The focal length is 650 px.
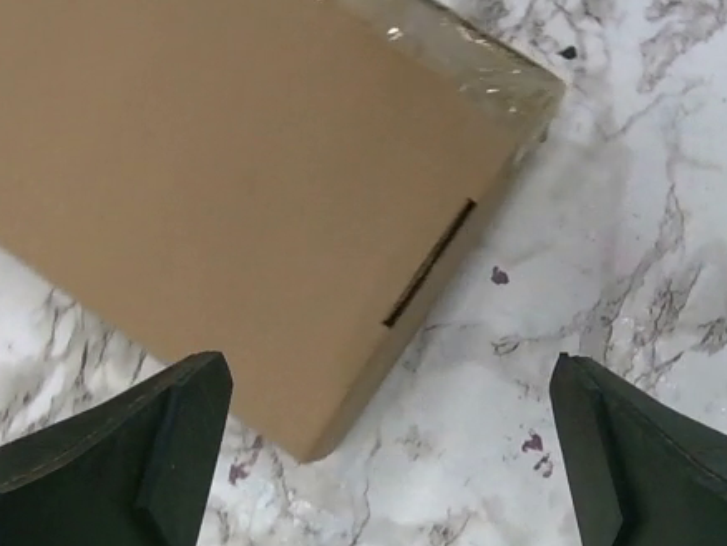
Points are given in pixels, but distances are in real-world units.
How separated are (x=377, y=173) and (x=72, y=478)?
189mm

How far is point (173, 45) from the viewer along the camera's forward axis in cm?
28.0

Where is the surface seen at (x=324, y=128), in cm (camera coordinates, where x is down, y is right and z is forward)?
(-5.8, -1.5, 26.4)

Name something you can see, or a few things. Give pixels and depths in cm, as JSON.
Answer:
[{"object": "box", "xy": [180, 133], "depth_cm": 27.1}, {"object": "table", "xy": [679, 249], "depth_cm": 30.1}]

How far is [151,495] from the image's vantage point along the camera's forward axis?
0.110 metres

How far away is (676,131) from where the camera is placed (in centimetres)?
31.4

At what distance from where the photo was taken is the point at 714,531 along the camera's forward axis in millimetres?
67

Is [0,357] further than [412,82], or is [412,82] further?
[0,357]

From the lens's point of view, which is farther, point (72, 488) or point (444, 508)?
point (444, 508)

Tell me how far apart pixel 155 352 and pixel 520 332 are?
16.0 centimetres

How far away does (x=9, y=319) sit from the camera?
0.330 metres

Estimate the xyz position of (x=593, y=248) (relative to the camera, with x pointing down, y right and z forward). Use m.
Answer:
(-0.012, 0.111, 0.306)

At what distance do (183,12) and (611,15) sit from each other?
0.695ft

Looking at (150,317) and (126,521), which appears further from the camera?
(150,317)

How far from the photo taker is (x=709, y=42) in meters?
0.323

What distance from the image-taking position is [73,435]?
98 millimetres

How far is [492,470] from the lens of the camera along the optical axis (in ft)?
0.948

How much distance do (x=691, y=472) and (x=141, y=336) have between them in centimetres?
21.8
